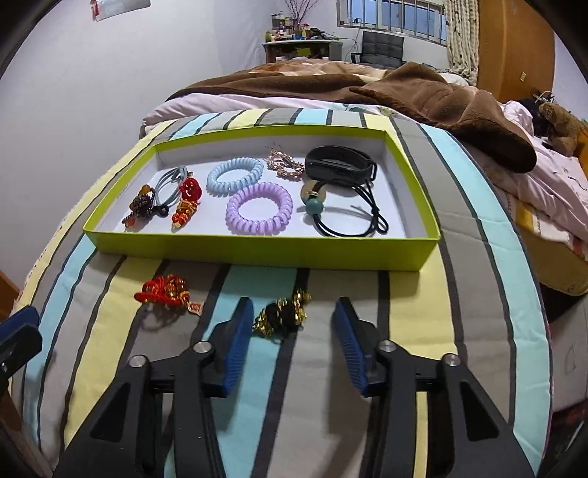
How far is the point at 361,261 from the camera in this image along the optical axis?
0.425ft

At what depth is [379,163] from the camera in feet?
0.695

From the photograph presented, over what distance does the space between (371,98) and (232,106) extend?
360 mm

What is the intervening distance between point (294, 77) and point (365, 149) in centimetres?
58.2

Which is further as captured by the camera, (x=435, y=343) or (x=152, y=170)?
(x=152, y=170)

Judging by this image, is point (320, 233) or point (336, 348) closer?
point (336, 348)

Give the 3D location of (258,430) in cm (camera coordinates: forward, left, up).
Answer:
(8.3, 1.7, -9.0)

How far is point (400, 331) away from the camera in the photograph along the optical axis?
111mm

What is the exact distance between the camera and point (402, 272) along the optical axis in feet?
0.441

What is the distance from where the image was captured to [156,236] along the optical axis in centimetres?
12.5

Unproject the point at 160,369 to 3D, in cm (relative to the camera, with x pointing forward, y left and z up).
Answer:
(6.4, 4.9, -4.6)

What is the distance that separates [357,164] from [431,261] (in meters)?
0.115

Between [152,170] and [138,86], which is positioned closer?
[152,170]

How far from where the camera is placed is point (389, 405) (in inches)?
1.92

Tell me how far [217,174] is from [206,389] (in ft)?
0.630

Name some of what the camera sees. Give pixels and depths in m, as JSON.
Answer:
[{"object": "green box", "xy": [256, 254], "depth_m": 0.131}]

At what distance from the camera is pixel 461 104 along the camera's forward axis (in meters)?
0.347

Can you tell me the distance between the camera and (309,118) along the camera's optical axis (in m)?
0.295
